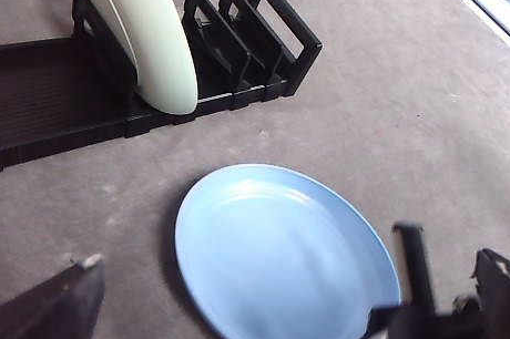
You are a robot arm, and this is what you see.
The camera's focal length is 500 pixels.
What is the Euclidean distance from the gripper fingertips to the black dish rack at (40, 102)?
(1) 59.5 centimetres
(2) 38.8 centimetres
(2)
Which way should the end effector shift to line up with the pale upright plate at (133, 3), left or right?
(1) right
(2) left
(2)
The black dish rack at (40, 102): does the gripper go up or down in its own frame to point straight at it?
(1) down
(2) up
(1)
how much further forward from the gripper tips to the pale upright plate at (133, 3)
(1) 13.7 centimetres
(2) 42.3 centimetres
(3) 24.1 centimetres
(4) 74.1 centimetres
(3)
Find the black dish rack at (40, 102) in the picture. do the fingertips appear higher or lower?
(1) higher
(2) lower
(2)
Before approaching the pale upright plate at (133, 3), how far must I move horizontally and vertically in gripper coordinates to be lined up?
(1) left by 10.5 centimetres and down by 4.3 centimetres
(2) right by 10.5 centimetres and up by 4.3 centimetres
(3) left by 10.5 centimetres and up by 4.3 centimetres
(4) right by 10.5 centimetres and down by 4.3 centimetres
(3)
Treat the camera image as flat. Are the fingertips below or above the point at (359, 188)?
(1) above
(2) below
(2)
